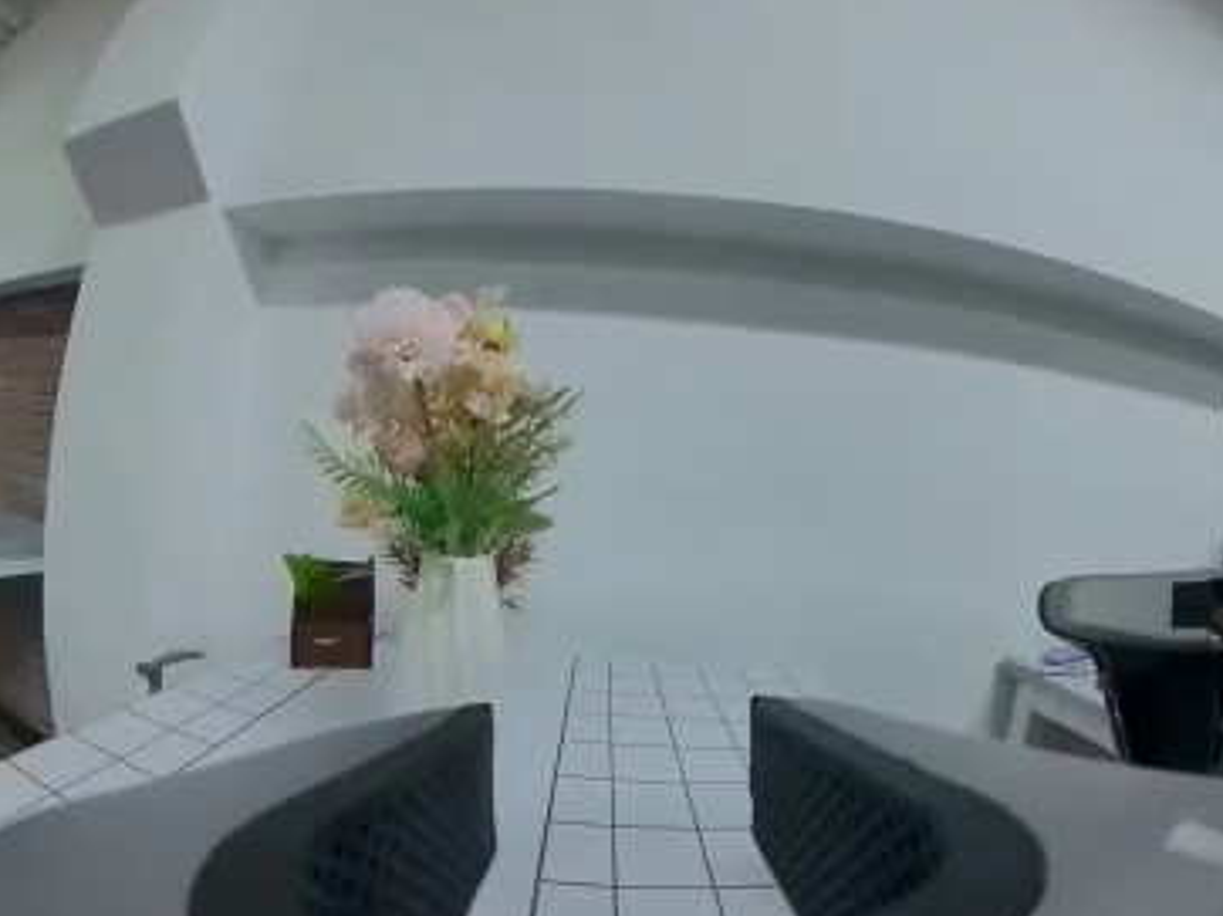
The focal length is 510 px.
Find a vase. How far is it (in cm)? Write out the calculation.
Pixel: (454, 613)
Endpoints: (403, 632), (501, 632)
Span in pixels = 501 − 403 = 98 px
Real span ≈ 6.3 cm
Depth = focal length × real span ÷ span in pixels = 510 × 6.3 ÷ 98 = 32.8 cm
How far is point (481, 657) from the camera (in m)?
0.311
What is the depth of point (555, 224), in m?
0.842
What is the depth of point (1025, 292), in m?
0.838
